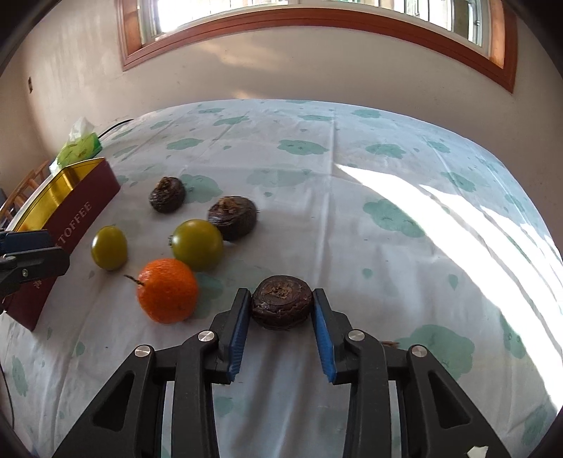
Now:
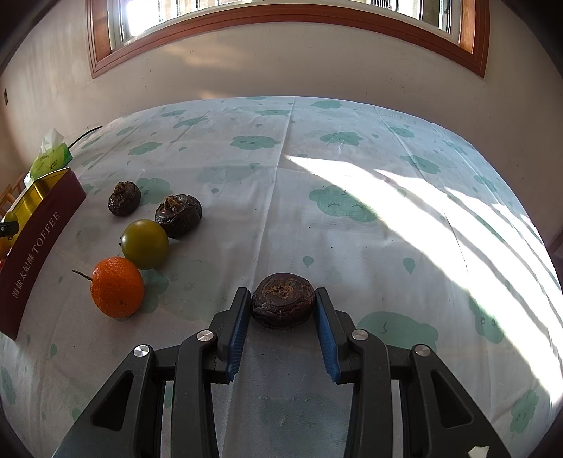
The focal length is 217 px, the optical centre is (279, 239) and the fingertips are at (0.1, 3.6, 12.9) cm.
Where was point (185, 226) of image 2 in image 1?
[243, 229]
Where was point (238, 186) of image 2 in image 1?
[293, 192]
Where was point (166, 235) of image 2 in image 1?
[221, 237]
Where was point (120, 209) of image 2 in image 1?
[164, 205]
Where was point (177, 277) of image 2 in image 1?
[233, 282]
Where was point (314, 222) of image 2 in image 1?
[370, 234]
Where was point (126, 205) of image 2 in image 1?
[170, 201]
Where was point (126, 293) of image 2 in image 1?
[185, 298]
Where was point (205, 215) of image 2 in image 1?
[261, 219]
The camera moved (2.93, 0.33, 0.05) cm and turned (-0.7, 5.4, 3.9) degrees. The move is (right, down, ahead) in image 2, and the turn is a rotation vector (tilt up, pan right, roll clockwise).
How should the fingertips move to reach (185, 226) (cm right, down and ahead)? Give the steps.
Same point in image 1: (243, 229)
Lens distortion: too large to triangulate
Depth: about 15.3 cm
Right of the camera: about -7.1 cm
Down from the camera: about -1.0 cm
Offset = (right, down, depth) - fingertips = (-7.1, -1.0, 15.3) - (0.1, 3.6, 12.9) = (-7.2, -4.6, 2.4) cm
Would closing now pinch that exact spot? no
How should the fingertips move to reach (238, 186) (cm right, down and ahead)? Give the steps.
Same point in image 1: (293, 192)
Lens distortion: small
Corrected for the turn = (293, 192) rotated by (0.7, -5.4, -3.9) degrees = (269, 189)
Shift in x = 269 - 238 = 31 px
Pixels from centre = 269 - 279 = -10 px
Depth = (focal length * move right - pixels from centre * move ahead) / shift = (217 * 2.93 - (-10) * 0.05) / 31 = (635.81 - (-0.5)) / 31 = 636.31 / 31 = 20.5 cm
Right of the camera: about -4.0 cm
Down from the camera: about -5.2 cm
Offset = (right, down, depth) - fingertips = (-4.0, -5.2, 20.5) - (0.1, 3.6, 12.9) = (-4.1, -8.8, 7.6) cm
Would closing now pinch that exact spot? no
